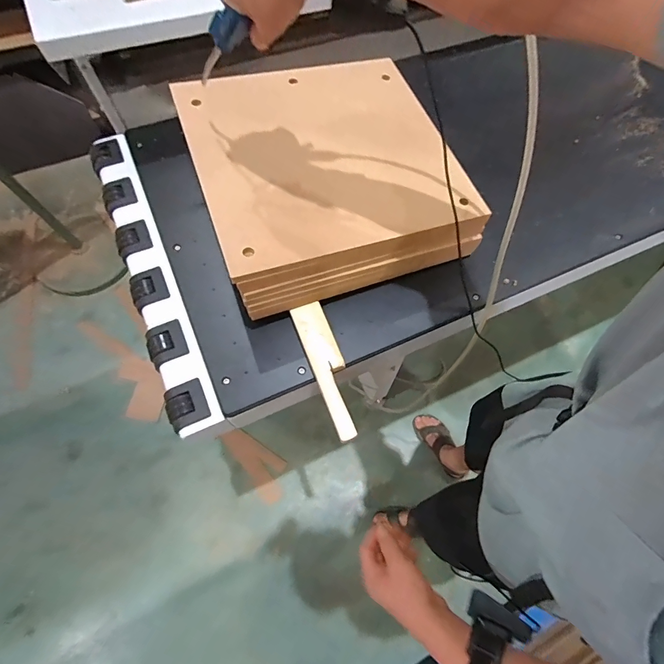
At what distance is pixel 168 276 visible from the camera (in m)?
0.617

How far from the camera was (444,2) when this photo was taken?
0.311 meters

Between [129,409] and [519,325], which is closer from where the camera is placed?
[129,409]

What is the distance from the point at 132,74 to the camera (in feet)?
2.995

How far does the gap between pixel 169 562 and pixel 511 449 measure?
1.271 m

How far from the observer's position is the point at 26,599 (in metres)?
1.173

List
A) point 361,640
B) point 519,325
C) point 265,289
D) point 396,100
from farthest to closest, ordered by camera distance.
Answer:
point 519,325 > point 361,640 > point 396,100 > point 265,289

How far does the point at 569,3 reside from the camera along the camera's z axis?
27.0 centimetres

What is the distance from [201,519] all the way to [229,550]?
13.9cm

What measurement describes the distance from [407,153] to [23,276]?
1.696m

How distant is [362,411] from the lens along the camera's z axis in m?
1.353

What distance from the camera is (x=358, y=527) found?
4.050 ft

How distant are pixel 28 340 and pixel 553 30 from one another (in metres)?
1.836

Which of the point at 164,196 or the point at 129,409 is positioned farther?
the point at 129,409

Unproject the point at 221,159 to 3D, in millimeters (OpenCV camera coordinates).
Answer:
(-149, -238, 547)

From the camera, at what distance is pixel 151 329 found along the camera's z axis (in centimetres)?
57.9

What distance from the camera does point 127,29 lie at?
2.049 feet

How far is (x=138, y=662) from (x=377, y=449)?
0.946 m

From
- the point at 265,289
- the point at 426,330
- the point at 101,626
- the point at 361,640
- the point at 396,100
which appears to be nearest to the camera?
the point at 265,289

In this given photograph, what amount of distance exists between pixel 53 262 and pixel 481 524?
71.78 inches

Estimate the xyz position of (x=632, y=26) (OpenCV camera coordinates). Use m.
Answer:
(0.204, -0.205, 0.252)

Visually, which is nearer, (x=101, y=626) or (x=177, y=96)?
(x=177, y=96)

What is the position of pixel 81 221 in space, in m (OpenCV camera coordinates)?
(-1.087, -0.478, 1.756)
